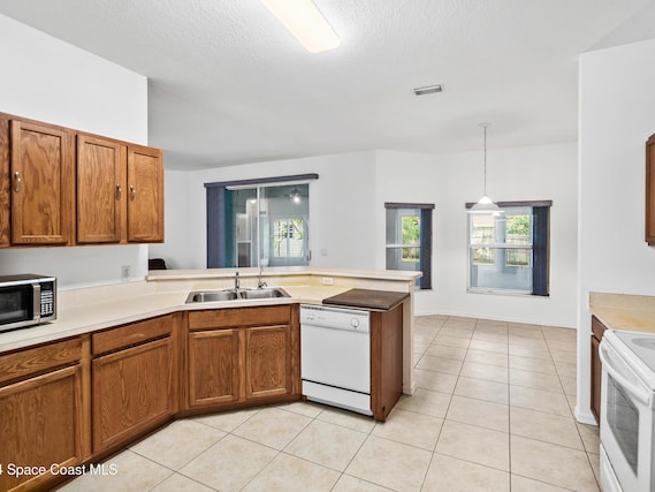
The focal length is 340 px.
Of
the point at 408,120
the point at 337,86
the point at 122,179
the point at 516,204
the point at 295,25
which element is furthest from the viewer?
the point at 516,204

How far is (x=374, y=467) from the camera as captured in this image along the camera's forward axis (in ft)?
6.64

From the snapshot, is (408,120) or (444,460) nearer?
(444,460)

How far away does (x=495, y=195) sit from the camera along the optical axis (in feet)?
17.3

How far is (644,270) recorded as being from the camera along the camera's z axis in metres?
2.32

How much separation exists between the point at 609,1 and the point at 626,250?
1580mm

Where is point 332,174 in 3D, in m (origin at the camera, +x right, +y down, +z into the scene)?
(0.08, -1.21, 5.70)

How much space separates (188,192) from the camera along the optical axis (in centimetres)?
700

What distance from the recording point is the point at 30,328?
1828mm

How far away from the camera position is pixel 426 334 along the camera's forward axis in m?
4.63

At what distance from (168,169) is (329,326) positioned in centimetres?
574

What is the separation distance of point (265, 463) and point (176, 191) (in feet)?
19.8

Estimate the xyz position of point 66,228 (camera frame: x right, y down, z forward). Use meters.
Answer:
(-1.64, -0.11, 2.12)

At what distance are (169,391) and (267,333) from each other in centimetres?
78

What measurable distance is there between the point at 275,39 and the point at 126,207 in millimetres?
1591

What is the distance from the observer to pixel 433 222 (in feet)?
18.5

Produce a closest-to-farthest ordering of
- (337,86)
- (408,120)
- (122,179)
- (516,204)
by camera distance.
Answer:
(122,179) → (337,86) → (408,120) → (516,204)

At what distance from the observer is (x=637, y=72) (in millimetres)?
2319

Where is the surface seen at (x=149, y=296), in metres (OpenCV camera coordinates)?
(-1.47, 0.42, 2.79)

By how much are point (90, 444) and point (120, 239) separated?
1.30 meters

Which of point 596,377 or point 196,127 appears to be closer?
point 596,377

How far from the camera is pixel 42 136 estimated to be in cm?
200

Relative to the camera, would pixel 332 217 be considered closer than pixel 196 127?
No
